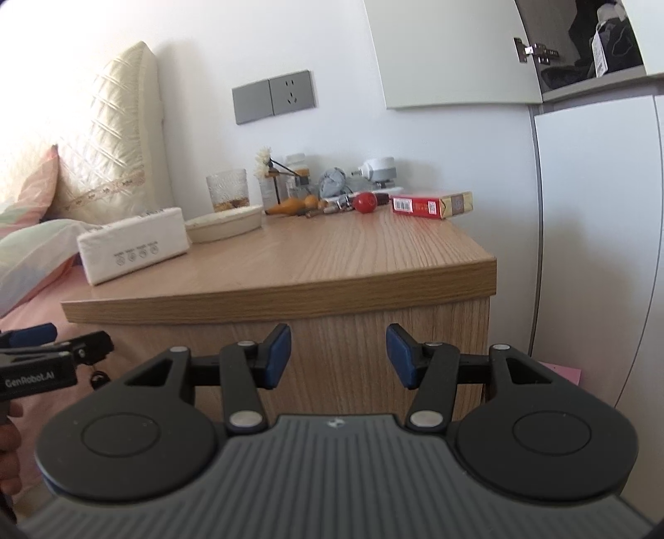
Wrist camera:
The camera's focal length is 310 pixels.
Of point [460, 173] and point [475, 436], the more distant from the viewpoint is point [460, 173].
Between point [581, 407] and point [479, 238], the one lying at greater depth is point [479, 238].
Given point [172, 219] and point [151, 105], the farther one from the lens is point [151, 105].
The distance from the camera to point [434, 81] is 20 inches.
